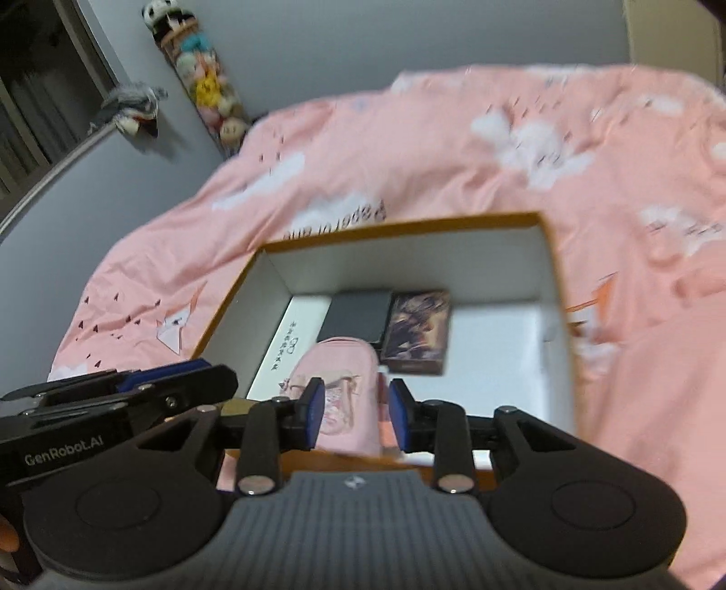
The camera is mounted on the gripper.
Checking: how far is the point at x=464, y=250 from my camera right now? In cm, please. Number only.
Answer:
31.1
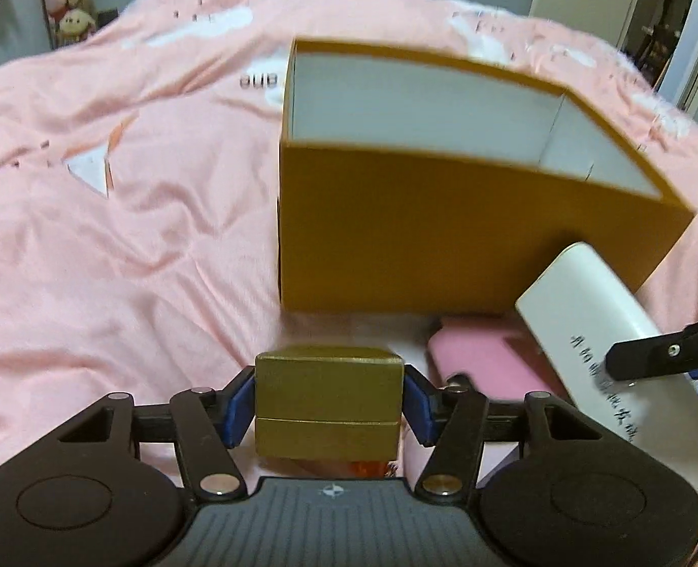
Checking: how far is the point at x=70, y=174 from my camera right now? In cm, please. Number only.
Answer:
25.7
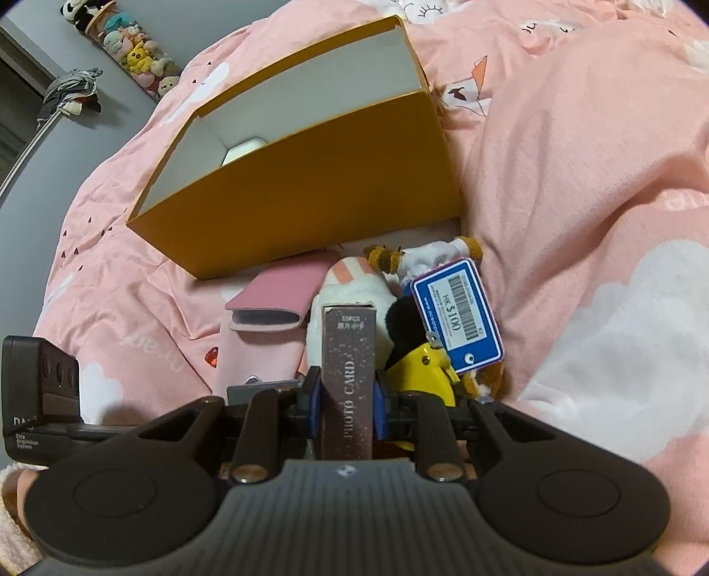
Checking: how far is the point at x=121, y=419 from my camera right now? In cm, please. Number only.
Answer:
21.8
